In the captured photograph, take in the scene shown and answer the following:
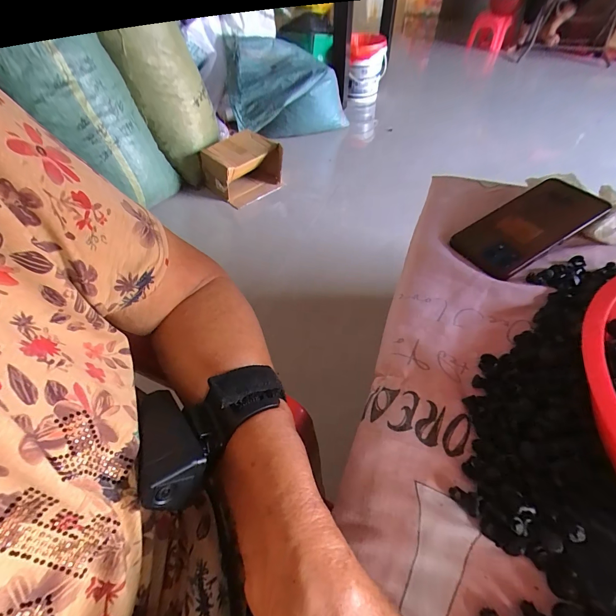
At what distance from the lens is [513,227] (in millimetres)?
352

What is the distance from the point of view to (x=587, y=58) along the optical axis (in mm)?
1803

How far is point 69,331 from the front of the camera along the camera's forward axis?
18.3cm

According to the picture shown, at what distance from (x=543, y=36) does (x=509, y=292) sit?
2.446 meters

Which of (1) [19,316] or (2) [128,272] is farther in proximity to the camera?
(2) [128,272]

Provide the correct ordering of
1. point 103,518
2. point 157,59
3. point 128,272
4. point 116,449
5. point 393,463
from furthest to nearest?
point 157,59 → point 393,463 → point 128,272 → point 116,449 → point 103,518

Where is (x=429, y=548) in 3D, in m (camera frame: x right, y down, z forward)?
(0.074, 0.146, 0.198)

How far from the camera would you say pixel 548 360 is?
257mm

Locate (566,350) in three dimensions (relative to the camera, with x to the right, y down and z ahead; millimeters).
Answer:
(204, 33, 257)

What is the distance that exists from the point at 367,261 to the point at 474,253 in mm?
1060

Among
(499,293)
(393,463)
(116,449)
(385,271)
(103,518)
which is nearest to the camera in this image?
(103,518)

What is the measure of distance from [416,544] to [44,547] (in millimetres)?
193

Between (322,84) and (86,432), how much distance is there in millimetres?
1032

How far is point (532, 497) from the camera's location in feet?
0.663

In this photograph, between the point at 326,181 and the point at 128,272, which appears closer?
the point at 128,272

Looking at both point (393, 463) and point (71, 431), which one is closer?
point (71, 431)

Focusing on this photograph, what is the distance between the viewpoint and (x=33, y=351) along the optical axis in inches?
6.18

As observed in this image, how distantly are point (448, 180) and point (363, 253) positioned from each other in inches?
37.04

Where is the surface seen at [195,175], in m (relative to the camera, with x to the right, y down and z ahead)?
(-0.401, -0.473, 1.168)

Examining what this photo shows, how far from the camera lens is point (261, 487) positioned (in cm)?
16.7

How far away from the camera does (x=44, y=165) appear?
0.168 metres

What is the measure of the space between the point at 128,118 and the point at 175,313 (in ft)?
3.477

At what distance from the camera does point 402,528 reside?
20.5cm
